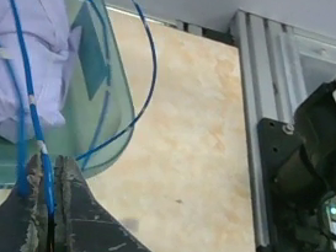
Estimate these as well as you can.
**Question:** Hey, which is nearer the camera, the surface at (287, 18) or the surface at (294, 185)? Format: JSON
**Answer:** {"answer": "surface at (294, 185)"}

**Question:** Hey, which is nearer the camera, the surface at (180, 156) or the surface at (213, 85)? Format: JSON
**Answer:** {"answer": "surface at (180, 156)"}

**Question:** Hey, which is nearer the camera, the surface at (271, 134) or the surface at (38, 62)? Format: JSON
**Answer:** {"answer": "surface at (38, 62)"}

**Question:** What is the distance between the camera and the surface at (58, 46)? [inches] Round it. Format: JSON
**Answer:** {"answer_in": 22}

